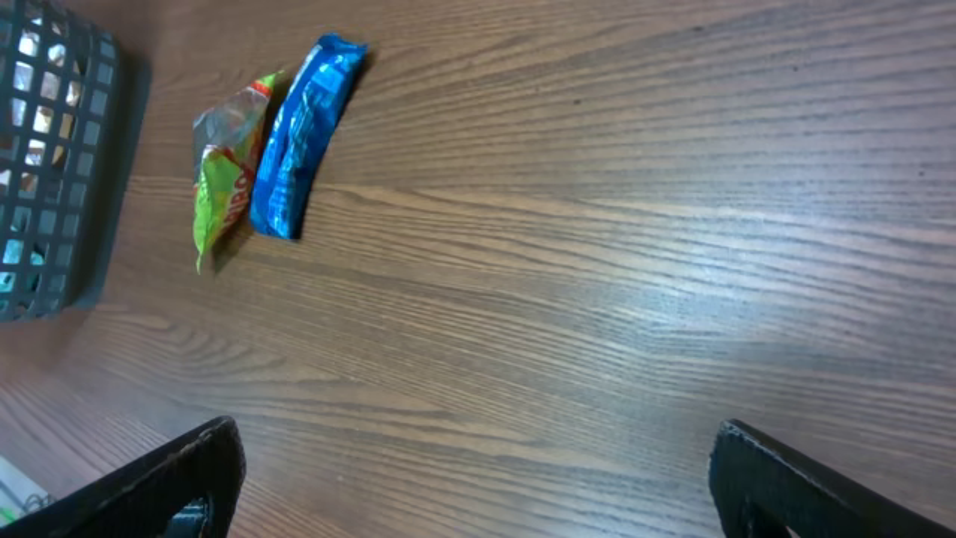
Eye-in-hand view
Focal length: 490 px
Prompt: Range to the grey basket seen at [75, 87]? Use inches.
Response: 20.5in.

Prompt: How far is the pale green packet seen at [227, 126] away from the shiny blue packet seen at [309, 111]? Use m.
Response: 0.090m.

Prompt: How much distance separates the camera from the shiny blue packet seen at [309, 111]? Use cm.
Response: 41.8cm.

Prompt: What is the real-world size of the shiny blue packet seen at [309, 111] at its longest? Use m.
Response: 0.189m.

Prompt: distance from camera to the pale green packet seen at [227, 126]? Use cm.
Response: 44.6cm.

